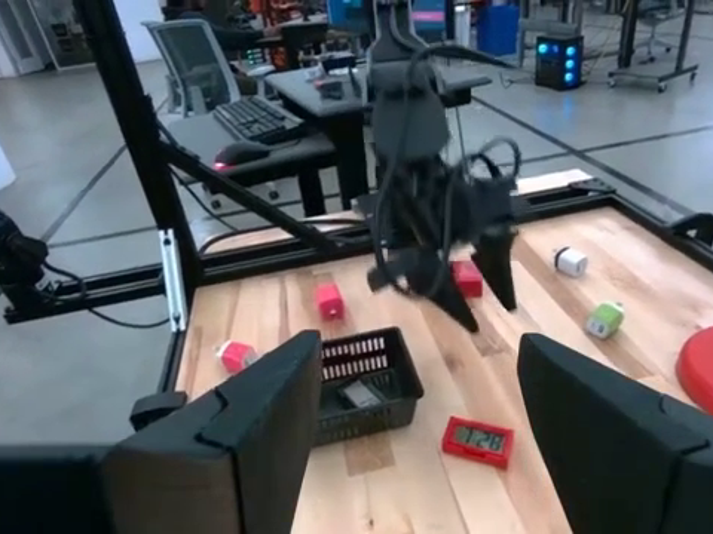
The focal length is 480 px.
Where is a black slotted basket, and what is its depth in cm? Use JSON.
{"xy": [370, 353], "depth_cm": 55.1}
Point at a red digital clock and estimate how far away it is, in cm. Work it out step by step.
Location: (480, 442)
Opposite edges: (444, 433), (510, 450)
Size in pixels = sqrt((510 - 444)^2 + (450 - 433)^2) = 68 px
Real size ≈ 6.3 cm
Distance = focal length * real size / size in pixels = 480 * 6.3 / 68 = 44.5 cm
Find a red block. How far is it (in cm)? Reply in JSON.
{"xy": [331, 306], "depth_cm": 64.7}
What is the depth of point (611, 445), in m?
0.071
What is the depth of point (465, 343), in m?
0.592
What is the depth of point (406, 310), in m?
0.662
